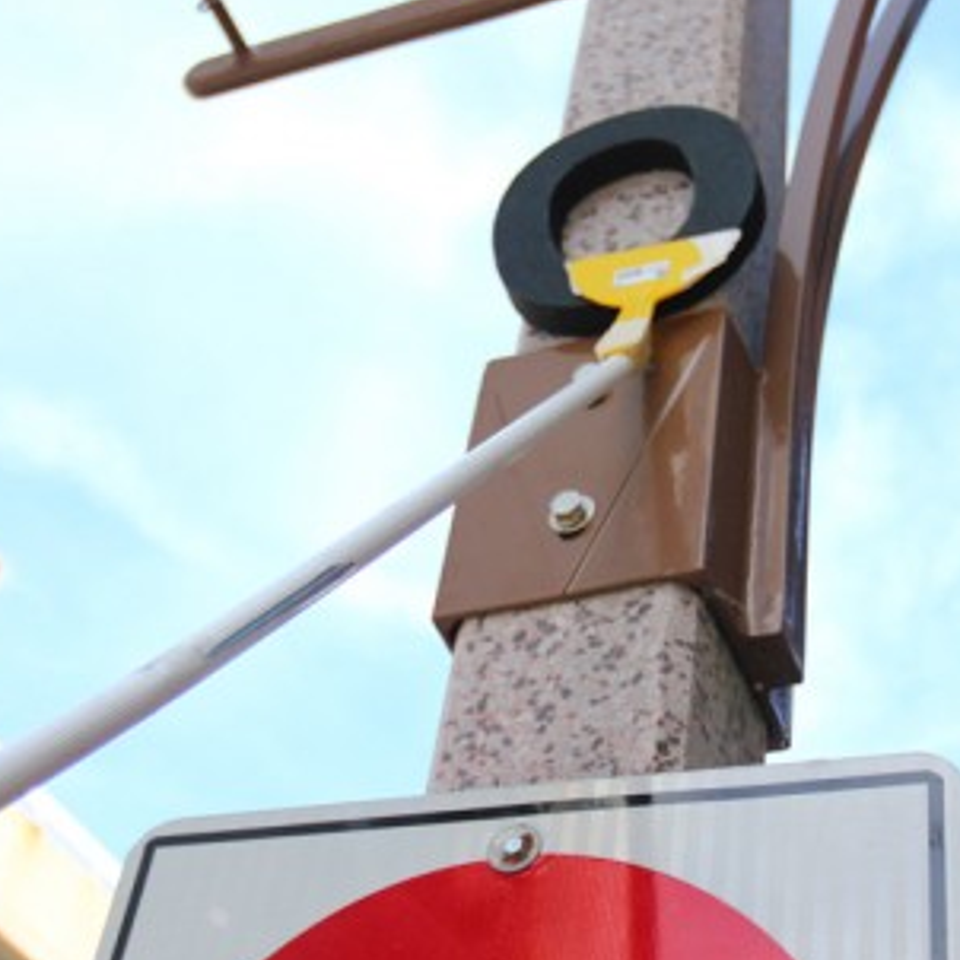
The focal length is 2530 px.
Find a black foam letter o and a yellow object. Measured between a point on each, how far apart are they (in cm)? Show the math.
Black foam letter o: pixel (611, 163), depth ~ 208.5 cm
Yellow object: pixel (646, 284), depth ~ 190.4 cm
Gap across the image ~ 11.6 cm
Depth gap = 208.5 - 190.4 = 18.1 cm
Straight-line distance = sqrt(gap across the image**2 + depth gap**2) = sqrt(11.6**2 + 18.1**2) = 21.5 cm
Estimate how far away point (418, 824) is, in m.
1.422
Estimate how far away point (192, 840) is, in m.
1.479
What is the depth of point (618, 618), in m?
1.675
